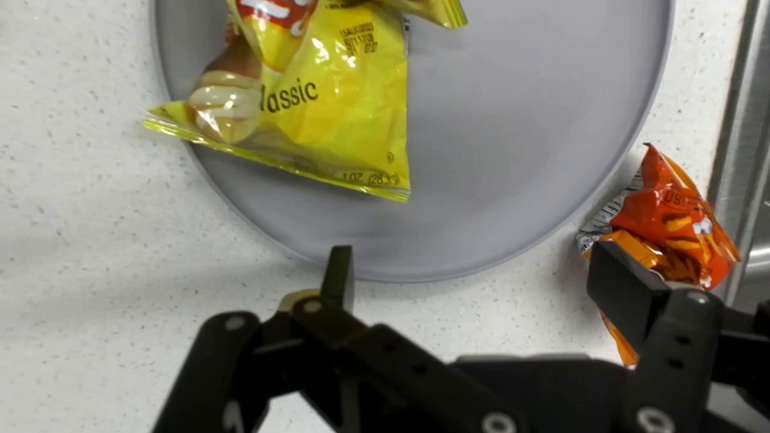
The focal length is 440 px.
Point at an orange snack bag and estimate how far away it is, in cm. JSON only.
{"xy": [656, 218], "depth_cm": 25.0}
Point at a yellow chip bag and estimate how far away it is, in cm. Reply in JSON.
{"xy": [295, 104], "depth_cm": 17.5}
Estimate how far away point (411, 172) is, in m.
0.264
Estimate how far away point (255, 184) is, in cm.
24.9
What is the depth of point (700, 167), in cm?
29.4
